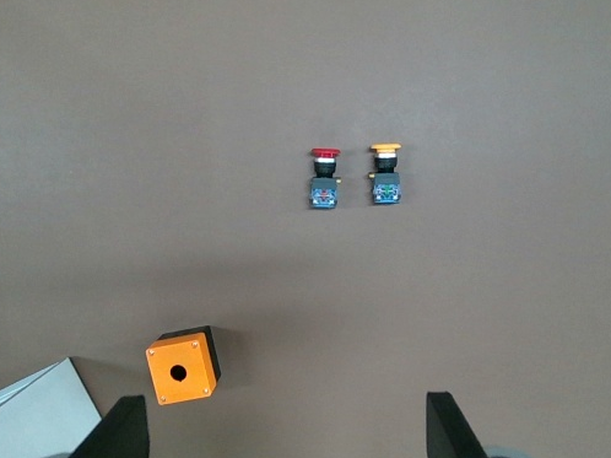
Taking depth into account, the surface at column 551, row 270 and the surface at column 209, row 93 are fifty-three centimetres apart.
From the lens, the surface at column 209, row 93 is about sixty-four centimetres away.
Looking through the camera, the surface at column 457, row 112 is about sixty-three centimetres away.
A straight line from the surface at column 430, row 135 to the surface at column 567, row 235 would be twenty-three centimetres long.
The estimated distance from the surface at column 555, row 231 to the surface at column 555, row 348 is seventeen centimetres.
